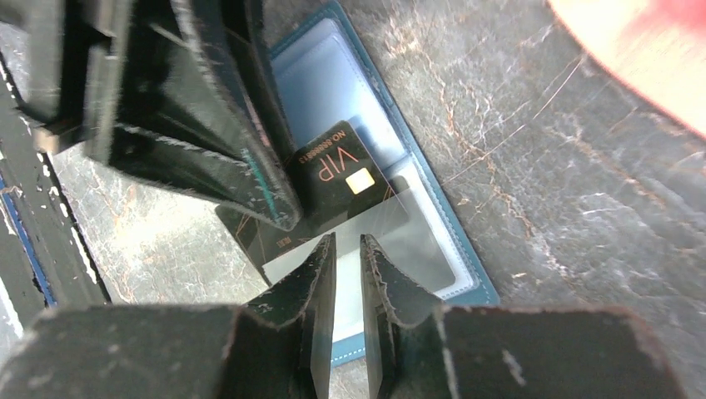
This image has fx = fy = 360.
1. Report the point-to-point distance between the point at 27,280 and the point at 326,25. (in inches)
12.8
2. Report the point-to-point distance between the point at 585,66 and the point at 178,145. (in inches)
6.4
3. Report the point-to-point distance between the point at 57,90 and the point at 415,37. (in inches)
5.4
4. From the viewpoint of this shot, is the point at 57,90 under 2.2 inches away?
No
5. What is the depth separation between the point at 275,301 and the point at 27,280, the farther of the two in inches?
8.6
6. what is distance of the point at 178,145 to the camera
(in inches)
5.7
